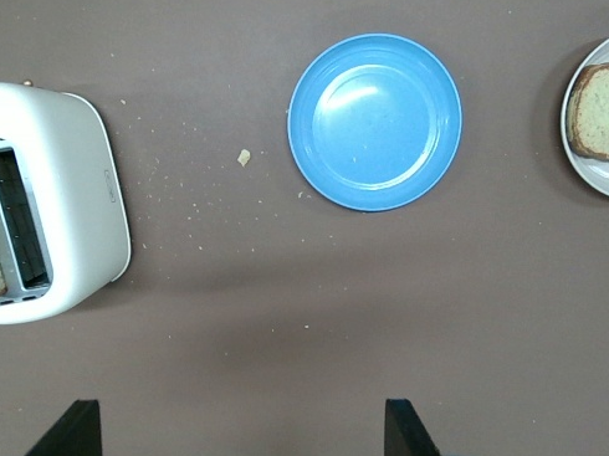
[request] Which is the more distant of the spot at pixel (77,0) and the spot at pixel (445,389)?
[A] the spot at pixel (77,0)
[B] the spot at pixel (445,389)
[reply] B
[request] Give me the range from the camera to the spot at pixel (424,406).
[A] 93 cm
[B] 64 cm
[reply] B
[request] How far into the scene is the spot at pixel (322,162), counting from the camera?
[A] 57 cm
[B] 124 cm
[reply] A
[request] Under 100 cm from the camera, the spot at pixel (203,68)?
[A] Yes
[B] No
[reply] A
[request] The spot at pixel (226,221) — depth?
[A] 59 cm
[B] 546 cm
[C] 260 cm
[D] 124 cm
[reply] A
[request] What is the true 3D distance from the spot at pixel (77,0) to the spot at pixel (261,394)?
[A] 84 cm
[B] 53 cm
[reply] B
